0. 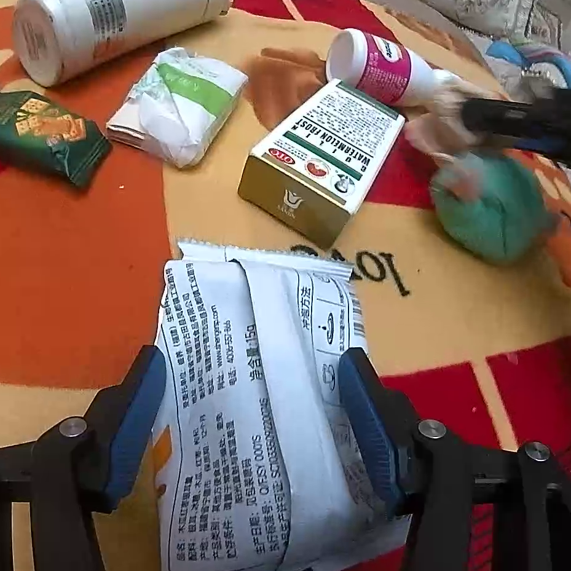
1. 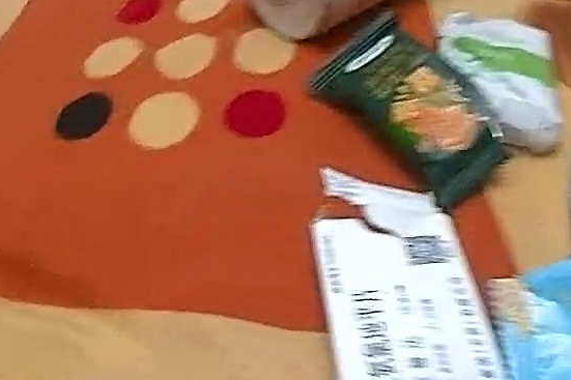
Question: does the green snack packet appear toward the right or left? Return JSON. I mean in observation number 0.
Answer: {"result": "left"}

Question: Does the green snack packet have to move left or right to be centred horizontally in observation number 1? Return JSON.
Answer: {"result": "left"}

